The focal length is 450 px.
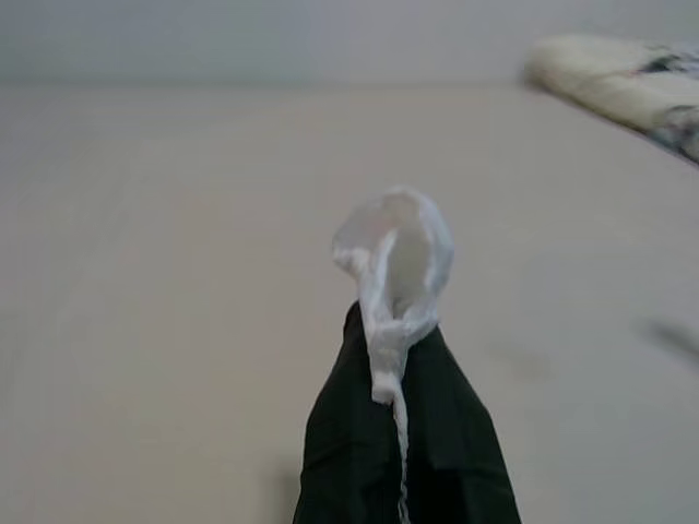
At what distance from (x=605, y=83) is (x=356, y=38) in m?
0.438

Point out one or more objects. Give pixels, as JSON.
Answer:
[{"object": "flimsy plastic scrap", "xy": [391, 268]}]

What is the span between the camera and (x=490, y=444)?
6.3cm

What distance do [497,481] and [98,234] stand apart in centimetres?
38.6

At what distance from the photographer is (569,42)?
0.835 m

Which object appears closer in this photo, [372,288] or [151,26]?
[372,288]

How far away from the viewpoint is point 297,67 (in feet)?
2.755

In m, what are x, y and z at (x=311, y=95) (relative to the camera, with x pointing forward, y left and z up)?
(0.770, 0.071, 0.290)

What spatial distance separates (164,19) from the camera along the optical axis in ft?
2.603

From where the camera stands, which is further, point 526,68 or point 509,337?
point 526,68

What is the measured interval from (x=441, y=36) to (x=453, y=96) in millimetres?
149

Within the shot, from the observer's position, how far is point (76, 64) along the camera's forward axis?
0.819 m

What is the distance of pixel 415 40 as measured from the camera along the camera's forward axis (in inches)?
32.90

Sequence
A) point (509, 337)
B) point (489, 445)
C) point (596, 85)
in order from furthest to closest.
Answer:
point (596, 85)
point (509, 337)
point (489, 445)

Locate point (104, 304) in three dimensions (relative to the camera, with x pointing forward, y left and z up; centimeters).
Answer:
(29.3, 16.4, -2.7)

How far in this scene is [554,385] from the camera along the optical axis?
246 mm

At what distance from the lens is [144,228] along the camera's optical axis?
1.239ft

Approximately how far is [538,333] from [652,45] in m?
0.873
